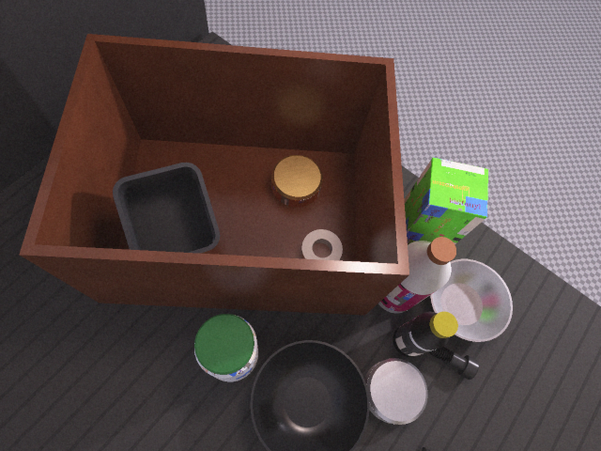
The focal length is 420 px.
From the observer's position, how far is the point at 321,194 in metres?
0.721

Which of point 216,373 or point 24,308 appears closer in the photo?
point 216,373

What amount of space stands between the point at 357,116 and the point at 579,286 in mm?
1452

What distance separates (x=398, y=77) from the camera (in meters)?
1.979

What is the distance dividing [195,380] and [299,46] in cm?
177.8

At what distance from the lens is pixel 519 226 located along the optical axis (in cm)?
171.8

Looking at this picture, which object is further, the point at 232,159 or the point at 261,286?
the point at 232,159

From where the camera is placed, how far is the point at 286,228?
2.269 ft

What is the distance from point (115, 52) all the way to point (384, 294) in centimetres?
47.0

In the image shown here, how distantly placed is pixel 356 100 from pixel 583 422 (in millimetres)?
574

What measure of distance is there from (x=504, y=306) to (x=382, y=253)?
0.258 m

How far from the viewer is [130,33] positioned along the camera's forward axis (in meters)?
0.724

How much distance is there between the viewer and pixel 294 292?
1.746ft

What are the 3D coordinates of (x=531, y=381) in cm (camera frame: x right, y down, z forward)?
(34.5, 23.2, 62.9)

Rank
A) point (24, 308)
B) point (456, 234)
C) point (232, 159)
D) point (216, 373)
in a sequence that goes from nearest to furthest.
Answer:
point (216, 373) < point (456, 234) < point (24, 308) < point (232, 159)

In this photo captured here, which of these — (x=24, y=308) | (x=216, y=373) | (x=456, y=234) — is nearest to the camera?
(x=216, y=373)

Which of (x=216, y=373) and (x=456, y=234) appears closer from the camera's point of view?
(x=216, y=373)

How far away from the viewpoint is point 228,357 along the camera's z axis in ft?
1.621

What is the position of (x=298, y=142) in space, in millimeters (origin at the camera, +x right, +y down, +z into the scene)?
(-4, -144, 731)

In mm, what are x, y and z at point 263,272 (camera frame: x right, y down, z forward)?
(-40, 51, 456)

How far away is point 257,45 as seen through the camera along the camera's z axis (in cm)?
199.2

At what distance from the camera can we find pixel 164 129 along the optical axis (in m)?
0.707

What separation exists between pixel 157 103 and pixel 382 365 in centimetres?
51.1
